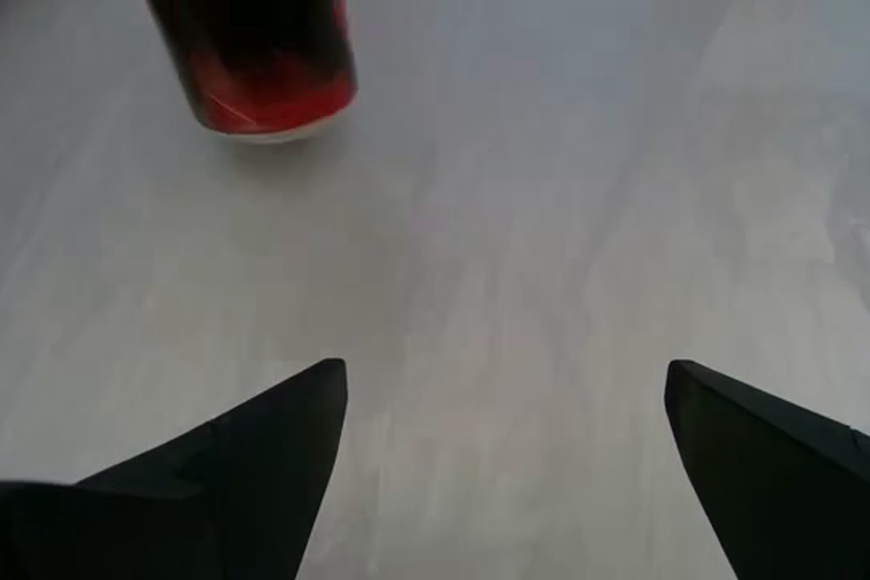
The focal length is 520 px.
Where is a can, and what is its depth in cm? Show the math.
Pixel: (258, 65)
Edges: (176, 68), (353, 68)
Size in pixels = 353 − 176 = 177 px
Actual size ≈ 5.9 cm
Distance = focal length × actual size / size in pixels = 520 × 5.9 / 177 = 17.3 cm
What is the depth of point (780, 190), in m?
0.217
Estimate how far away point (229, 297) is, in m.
0.179
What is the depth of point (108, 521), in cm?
4.6
